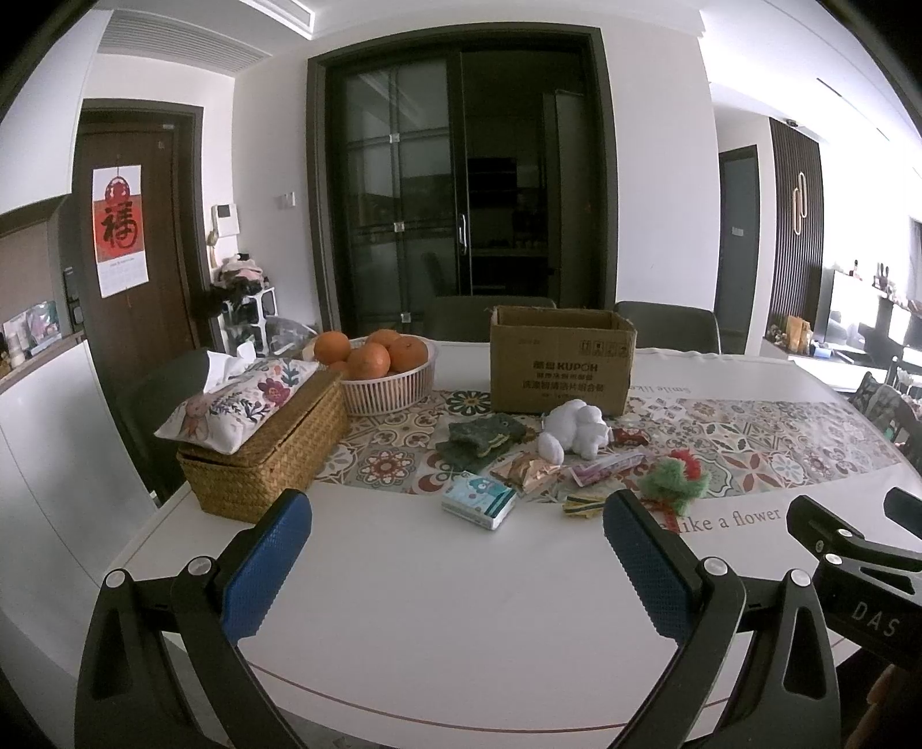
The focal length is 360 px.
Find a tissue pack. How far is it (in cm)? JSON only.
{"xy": [479, 500], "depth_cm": 37.3}
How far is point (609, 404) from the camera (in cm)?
54.8
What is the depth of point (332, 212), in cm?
168.5
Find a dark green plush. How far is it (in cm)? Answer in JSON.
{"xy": [482, 441], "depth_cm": 46.5}
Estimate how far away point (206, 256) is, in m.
1.508
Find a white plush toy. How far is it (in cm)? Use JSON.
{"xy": [574, 430], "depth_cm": 46.5}
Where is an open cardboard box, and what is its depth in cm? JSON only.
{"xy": [559, 360], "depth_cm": 53.1}
